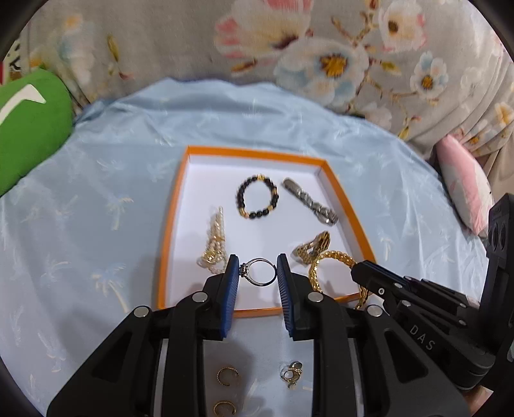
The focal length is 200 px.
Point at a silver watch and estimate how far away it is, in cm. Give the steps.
Pixel: (309, 200)
Endpoints: (282, 182), (336, 222)
Size in pixels = sqrt((336 - 282)**2 + (222 - 182)**2) = 67 px
Physical size ~ 9.0 cm
Depth = focal length * physical size / size in pixels = 200 * 9.0 / 67 = 26.9 cm
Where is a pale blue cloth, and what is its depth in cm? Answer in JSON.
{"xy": [112, 198], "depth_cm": 19.7}
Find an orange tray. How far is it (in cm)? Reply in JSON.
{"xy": [180, 206], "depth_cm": 21.1}
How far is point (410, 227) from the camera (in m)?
0.27
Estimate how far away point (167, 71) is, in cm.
30.9
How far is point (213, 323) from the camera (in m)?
0.07
